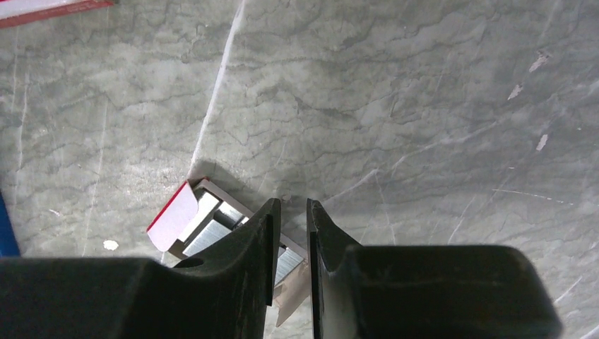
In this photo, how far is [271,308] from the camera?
0.183 m

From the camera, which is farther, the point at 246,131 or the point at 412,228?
the point at 412,228

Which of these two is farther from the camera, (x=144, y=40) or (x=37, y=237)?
(x=37, y=237)

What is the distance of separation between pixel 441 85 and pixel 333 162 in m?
0.060

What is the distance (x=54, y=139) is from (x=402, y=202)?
170 mm

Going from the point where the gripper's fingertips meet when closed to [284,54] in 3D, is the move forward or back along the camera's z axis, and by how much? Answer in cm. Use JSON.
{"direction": "back", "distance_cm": 1.9}

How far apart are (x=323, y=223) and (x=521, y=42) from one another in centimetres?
11.8

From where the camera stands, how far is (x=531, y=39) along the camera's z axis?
0.433 ft

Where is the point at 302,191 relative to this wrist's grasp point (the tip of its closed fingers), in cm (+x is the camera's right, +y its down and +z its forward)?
(0.5, -0.7, 0.5)

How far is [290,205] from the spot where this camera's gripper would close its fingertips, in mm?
8

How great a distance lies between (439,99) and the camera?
0.140m

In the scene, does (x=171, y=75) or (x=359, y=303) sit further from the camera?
(x=171, y=75)

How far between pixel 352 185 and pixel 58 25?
0.144 metres

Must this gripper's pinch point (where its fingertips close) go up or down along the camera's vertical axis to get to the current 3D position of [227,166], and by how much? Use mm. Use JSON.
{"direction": "up", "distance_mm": 20}

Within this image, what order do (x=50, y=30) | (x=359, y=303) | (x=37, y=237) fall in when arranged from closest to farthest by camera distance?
(x=359, y=303) < (x=50, y=30) < (x=37, y=237)

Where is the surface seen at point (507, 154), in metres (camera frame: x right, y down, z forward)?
(0.101, -0.007, 0.152)

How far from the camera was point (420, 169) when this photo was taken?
0.153 meters

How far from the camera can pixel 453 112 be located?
14.3cm

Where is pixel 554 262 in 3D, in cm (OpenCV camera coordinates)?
(14.8, 5.6, 17.9)

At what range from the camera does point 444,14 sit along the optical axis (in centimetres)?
12.7

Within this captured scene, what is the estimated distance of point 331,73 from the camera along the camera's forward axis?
134mm

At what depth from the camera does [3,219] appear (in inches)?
5.95

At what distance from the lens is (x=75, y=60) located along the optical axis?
12.7 cm

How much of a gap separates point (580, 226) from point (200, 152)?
0.210m

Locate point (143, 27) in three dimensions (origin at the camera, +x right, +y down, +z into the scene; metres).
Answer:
(-0.066, -0.057, 0.123)

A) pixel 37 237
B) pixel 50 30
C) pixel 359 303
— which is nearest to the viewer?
pixel 359 303

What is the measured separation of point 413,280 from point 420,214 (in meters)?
0.141
